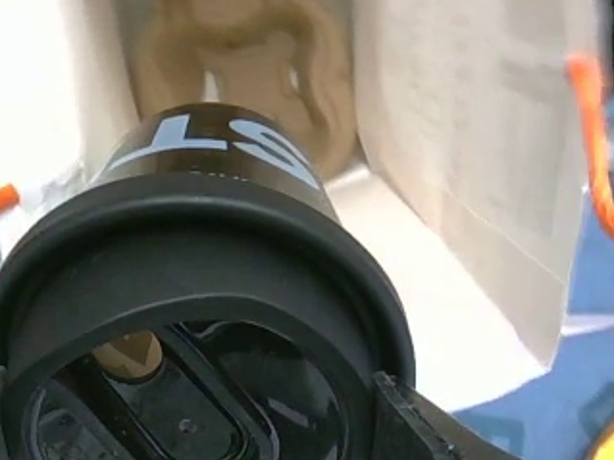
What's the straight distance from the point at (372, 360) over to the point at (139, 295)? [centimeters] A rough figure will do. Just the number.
5
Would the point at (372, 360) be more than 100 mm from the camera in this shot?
yes
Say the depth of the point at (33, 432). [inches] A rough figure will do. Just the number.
5
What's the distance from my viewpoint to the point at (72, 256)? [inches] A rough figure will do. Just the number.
5
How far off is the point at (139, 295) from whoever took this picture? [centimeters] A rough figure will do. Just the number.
12
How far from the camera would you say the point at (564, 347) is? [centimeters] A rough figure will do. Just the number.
51
